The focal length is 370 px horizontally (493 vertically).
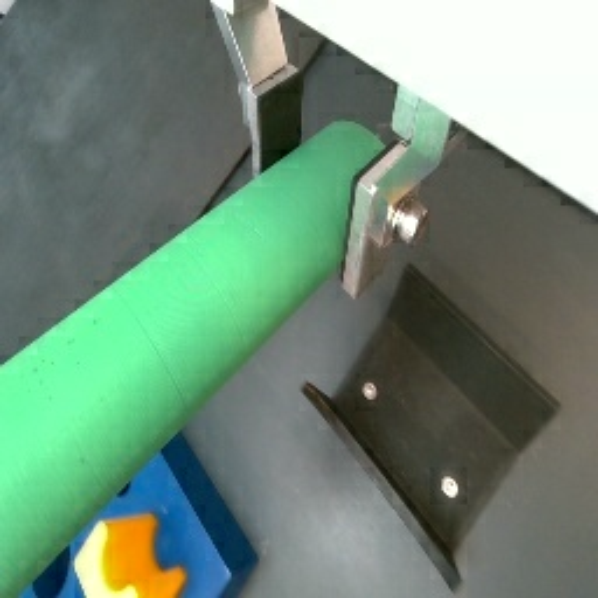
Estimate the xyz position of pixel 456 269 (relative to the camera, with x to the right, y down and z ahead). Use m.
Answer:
(0.136, -0.020, 0.302)

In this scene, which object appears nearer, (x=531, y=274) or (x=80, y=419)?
(x=80, y=419)

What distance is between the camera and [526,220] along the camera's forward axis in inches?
11.52

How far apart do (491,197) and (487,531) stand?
197 millimetres

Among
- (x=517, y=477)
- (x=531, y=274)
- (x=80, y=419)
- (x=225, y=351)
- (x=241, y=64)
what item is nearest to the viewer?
(x=80, y=419)

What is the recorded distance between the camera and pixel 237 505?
1.038ft

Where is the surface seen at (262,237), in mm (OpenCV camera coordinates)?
(-10, -16, 125)

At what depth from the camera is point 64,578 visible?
0.322 metres

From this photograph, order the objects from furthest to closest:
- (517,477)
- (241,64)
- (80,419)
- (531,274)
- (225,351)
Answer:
(531,274)
(517,477)
(241,64)
(225,351)
(80,419)

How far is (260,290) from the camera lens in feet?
0.399

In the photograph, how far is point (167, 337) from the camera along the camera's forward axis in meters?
0.105

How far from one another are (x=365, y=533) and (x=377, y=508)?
0.056 feet

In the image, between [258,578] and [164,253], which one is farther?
[258,578]

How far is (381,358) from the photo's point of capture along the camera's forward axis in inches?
11.75

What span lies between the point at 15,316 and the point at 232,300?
363 mm

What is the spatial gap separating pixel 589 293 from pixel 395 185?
24.1 centimetres

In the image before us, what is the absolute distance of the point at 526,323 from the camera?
0.275m

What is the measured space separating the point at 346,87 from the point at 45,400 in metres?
0.367

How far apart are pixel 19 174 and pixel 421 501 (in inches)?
16.26

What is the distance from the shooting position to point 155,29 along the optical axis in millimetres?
351

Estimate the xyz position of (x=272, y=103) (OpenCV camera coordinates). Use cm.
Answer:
(-0.8, -5.9, 14.5)

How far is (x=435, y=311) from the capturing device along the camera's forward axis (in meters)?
0.269

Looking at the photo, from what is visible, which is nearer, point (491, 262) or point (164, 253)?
point (164, 253)
